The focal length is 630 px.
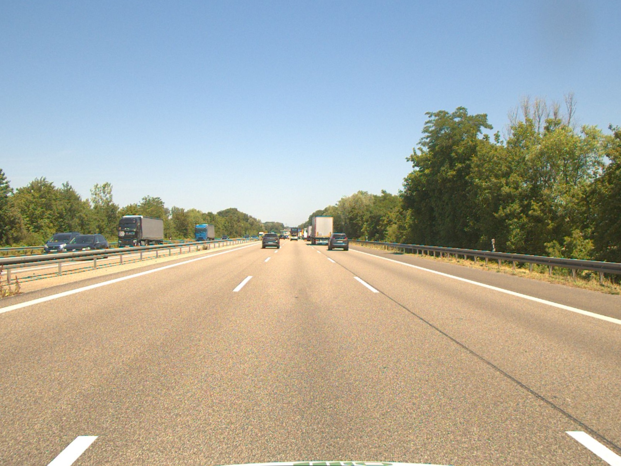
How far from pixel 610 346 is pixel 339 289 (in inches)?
362

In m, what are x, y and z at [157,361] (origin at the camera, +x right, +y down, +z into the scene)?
(-1.82, 1.46, 7.46)

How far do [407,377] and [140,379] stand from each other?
2824 mm

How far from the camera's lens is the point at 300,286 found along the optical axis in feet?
60.3

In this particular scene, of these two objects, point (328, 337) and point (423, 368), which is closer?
point (423, 368)

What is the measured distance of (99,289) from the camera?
648 inches

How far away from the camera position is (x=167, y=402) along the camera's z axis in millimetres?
5771

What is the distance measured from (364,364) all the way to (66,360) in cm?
352

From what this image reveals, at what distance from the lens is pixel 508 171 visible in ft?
130

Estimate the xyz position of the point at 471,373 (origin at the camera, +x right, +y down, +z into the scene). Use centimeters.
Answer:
(179, 148, 696)

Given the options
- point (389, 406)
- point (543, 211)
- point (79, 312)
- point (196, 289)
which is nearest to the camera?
point (389, 406)

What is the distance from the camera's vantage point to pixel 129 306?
12803mm

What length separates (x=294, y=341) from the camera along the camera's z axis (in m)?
9.01

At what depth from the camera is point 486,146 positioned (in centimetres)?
4726

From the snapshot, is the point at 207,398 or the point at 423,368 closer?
the point at 207,398

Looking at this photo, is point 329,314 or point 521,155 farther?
point 521,155

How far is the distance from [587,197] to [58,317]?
23.4 metres

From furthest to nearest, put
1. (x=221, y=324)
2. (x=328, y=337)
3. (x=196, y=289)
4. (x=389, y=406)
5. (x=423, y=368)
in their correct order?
(x=196, y=289) → (x=221, y=324) → (x=328, y=337) → (x=423, y=368) → (x=389, y=406)

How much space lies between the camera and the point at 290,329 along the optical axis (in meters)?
10.0

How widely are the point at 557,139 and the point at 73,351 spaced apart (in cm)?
3465

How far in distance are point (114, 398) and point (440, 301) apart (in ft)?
32.9

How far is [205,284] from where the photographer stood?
18615mm

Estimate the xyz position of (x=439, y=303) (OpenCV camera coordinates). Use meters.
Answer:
(2.90, 1.51, 14.05)
